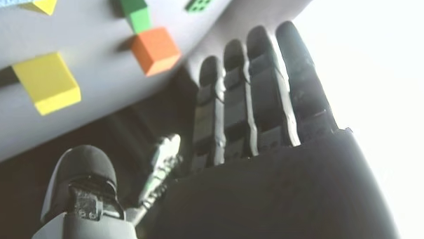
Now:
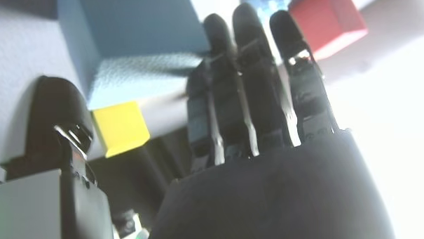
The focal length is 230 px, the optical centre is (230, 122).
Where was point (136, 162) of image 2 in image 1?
[109, 137]
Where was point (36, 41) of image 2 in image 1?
out of view
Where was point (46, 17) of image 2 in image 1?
out of view
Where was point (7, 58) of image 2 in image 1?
out of view
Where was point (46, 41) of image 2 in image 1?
out of view
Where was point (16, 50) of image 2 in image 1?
out of view
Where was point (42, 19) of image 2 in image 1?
out of view
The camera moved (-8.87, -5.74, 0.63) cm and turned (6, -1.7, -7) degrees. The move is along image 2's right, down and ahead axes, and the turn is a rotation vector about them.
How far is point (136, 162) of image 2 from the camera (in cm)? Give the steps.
Match in image 1: (109, 137)
Lens distortion: small
With the camera's turn undone = (109, 137) rotated by (-6, 1.7, 7) degrees = (114, 147)
Disparity in x = 114 - 136 = -22 px
Pixels from centre = 114 - 230 = -116 px
Depth = (focal length * move right - pixels from centre * move ahead) / disparity = (230 * (-8.87) - (-116) * 0.63) / (-22) = (-2040.1 - (-73.08)) / (-22) = -1967.02 / (-22) = 89.4 cm
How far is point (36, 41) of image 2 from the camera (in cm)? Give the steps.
Match in image 1: out of view, so can't triangulate
Estimated depth ~ 15.5 cm
